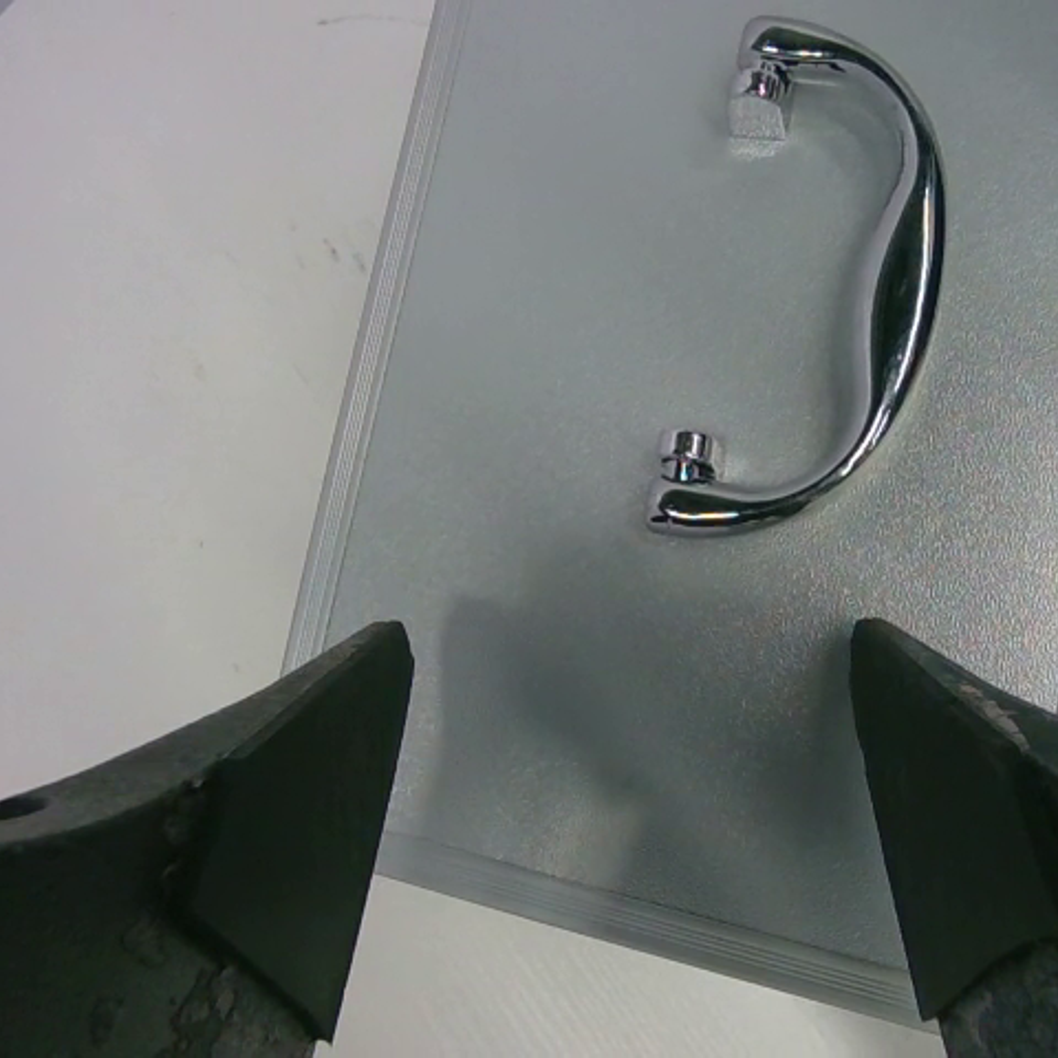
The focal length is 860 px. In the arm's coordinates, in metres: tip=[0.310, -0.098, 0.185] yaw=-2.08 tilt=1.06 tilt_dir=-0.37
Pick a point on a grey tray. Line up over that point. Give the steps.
Grey tray: pixel (633, 761)
Spot straight below the gripper: (639, 640)
Error right in the picture ≈ -0.001 m
Error up in the picture ≈ -0.022 m
Picture right, in the arm's axes = (cos(yaw), sin(yaw)) = (cos(-2.08), sin(-2.08)) = (-0.487, -0.873)
Picture up, in the arm's axes = (-sin(yaw), cos(yaw)) = (0.873, -0.487)
Move = error right × picture right + error up × picture up = -0.001 × (-0.487, -0.873) + (-0.022) × (0.873, -0.487) = (-0.019, 0.012) m
Target = tip + move = (0.310, -0.098) + (-0.019, 0.012) = (0.291, -0.086) m
Length of the move = √((-0.019)² + 0.012²) = 0.022 m
Lined up already (within 0.02 m)? 0.022 ≥ 0.02, so no
